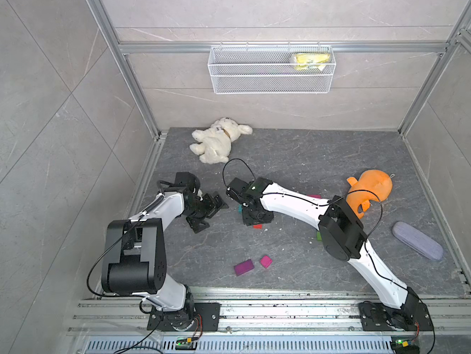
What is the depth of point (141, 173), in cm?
114.7
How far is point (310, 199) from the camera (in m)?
0.625
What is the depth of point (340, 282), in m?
0.816
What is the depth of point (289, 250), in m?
0.877
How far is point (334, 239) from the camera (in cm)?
55.7
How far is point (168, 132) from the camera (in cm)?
124.4
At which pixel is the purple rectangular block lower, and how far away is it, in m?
(241, 268), 0.837 m
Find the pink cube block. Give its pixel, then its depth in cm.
(266, 261), 84.6 cm
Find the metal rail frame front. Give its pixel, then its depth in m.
(96, 327), 0.737 m
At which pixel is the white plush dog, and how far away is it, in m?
(212, 146), 1.043 m
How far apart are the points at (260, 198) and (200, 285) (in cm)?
37.3
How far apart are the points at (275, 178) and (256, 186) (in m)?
0.361
